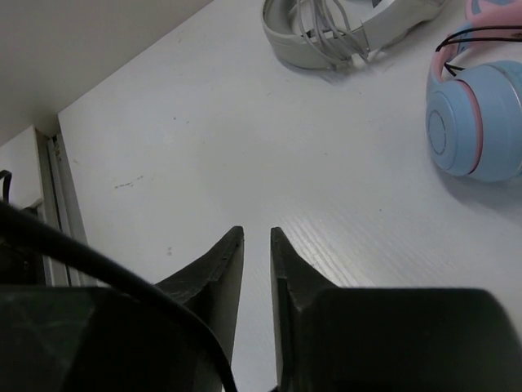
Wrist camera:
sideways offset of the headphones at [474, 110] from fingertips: 0.134 m right
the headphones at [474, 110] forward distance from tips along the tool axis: 0.087 m
